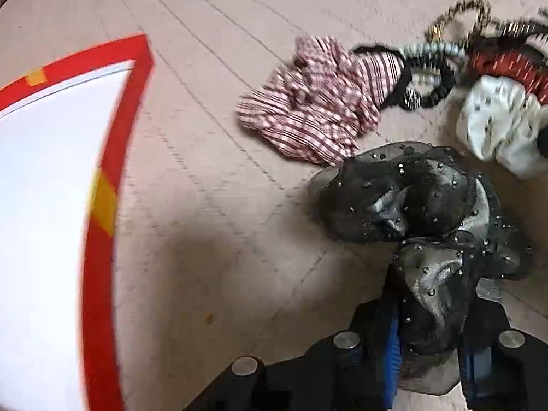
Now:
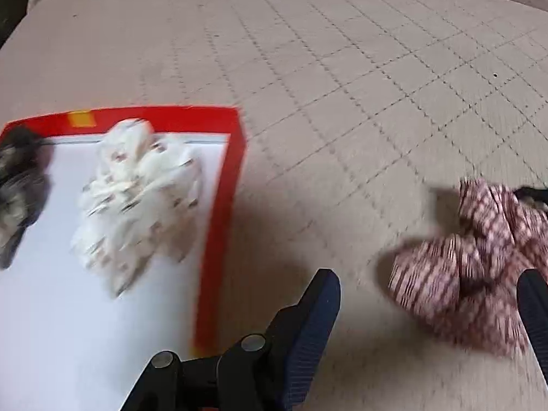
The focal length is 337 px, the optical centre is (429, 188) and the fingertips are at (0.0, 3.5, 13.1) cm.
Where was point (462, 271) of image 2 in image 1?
[288, 89]
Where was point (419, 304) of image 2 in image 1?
[258, 119]
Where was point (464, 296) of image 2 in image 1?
[293, 109]
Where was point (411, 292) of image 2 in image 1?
[252, 111]
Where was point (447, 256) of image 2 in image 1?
[276, 81]
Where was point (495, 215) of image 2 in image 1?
[317, 51]
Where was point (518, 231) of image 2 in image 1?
[340, 62]
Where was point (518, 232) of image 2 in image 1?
[340, 63]
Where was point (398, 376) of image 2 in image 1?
[248, 188]
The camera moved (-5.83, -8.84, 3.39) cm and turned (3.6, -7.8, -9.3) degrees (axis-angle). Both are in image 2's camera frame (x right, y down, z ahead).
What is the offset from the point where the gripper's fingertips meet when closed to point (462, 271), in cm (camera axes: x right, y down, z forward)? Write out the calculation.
In image 1: (288, 89)
Lens distortion: too large to triangulate
Depth ~ 14.2 cm
Right of the camera = (x - centre x) * depth / focal length = (462 - 429) * 14.2 / 337 = 1.4 cm
Down from the camera = (y - centre y) * depth / focal length = (271 - 188) * 14.2 / 337 = 3.5 cm
From the fingertips = (right, down, depth) - fingertips = (1.4, 3.5, 14.2) - (0.0, 3.5, 13.1) = (1.4, 0.0, 1.1) cm
Between the fingers? maybe
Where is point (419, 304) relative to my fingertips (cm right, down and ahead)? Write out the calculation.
In image 1: (258, 119)
Lens distortion: too large to triangulate
Depth ~ 14.0 cm
Right of the camera ~ -0.4 cm
Down from the camera ~ 5.0 cm
From the fingertips = (right, down, depth) - fingertips = (-0.4, 5.0, 14.0) - (0.0, 3.5, 13.1) = (-0.4, 1.5, 0.9) cm
Between the fingers? maybe
